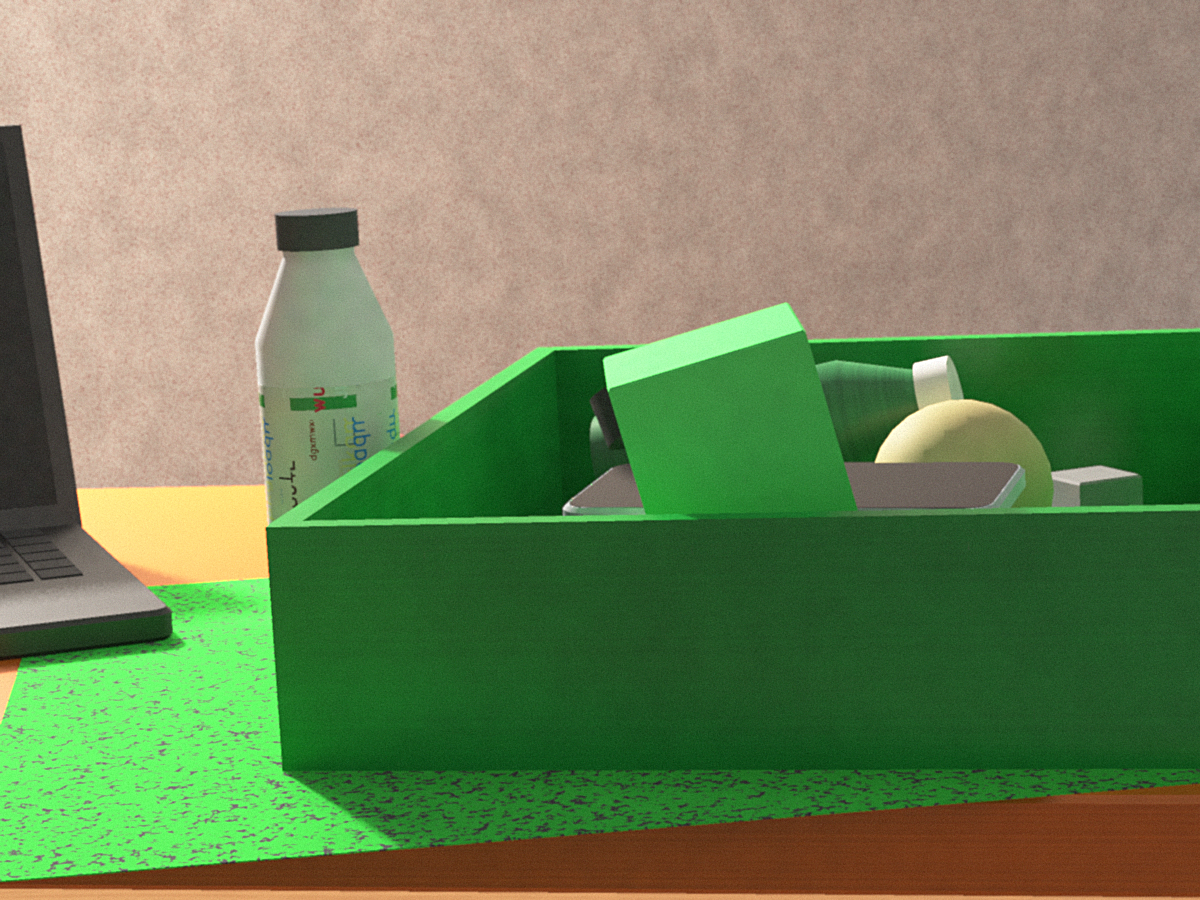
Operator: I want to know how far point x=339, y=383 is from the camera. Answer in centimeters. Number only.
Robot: 111.7
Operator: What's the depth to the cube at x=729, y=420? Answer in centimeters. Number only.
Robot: 93.7
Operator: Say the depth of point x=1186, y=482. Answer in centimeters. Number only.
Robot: 126.7
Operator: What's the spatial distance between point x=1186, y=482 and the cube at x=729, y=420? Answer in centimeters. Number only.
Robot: 38.6
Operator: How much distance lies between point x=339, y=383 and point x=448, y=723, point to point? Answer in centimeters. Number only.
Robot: 22.1
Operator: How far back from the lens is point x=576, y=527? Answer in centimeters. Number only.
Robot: 91.1
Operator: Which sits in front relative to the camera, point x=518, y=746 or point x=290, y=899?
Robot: point x=518, y=746
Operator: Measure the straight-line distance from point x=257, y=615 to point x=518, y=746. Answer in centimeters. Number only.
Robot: 26.6
